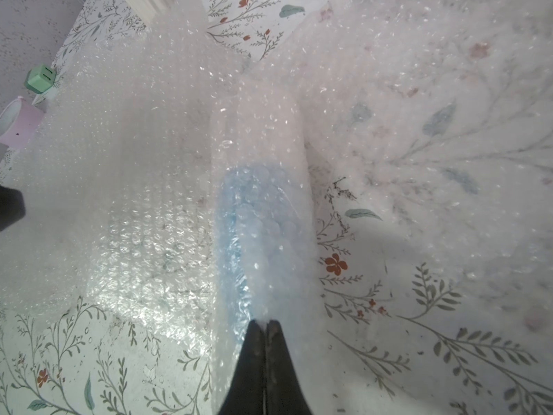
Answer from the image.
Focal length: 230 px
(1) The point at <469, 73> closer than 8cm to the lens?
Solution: nope
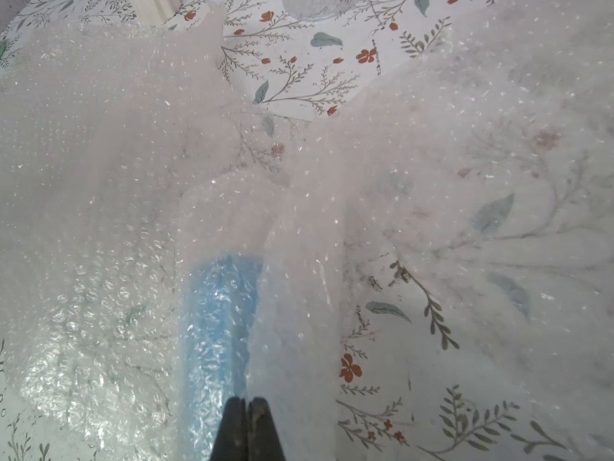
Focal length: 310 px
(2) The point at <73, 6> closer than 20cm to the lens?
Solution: nope
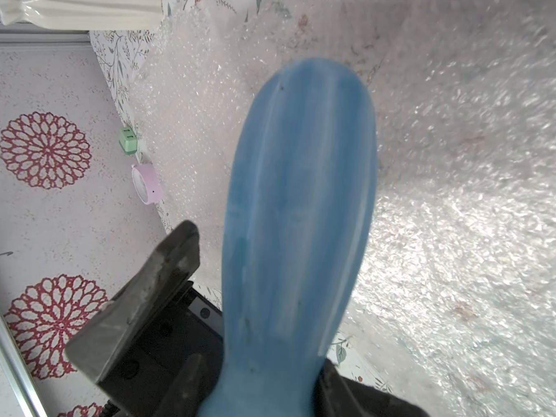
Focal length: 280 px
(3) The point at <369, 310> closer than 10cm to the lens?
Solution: nope
